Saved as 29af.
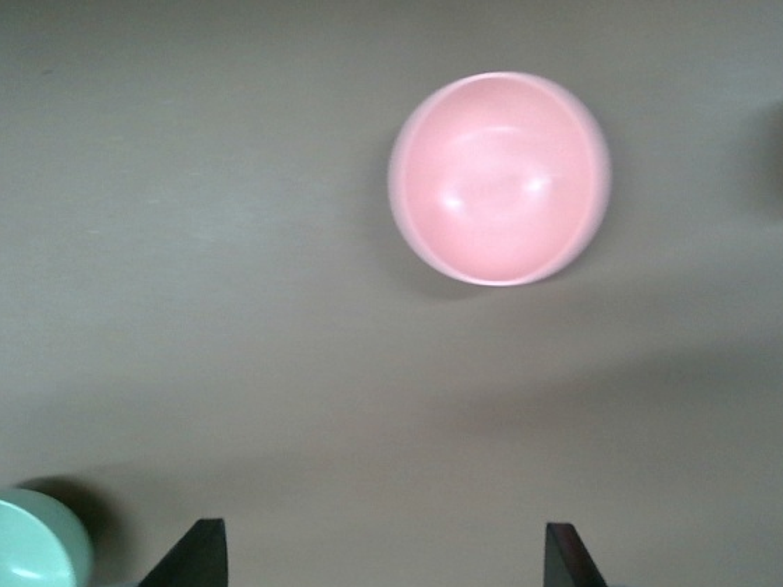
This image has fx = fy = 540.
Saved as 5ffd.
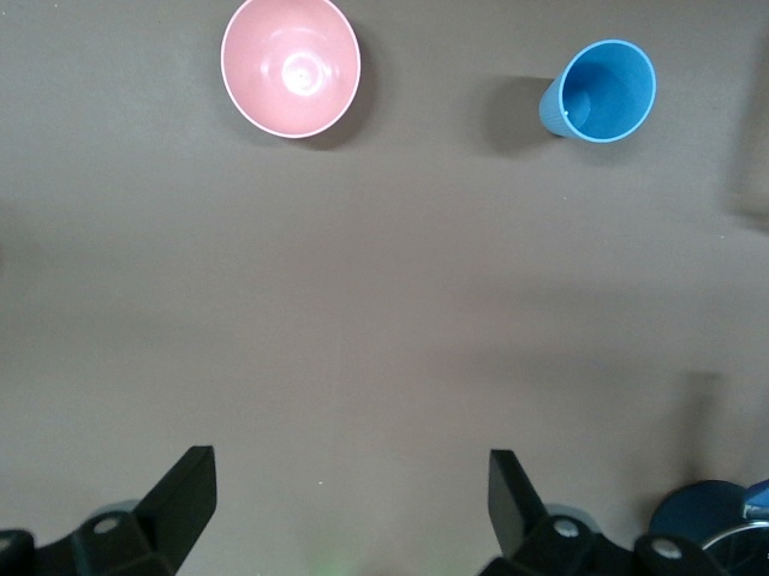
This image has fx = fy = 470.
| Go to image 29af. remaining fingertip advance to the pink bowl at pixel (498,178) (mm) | 248 |
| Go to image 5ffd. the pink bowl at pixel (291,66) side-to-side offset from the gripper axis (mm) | 87 left |
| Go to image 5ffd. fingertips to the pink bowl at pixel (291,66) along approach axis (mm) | 353 |
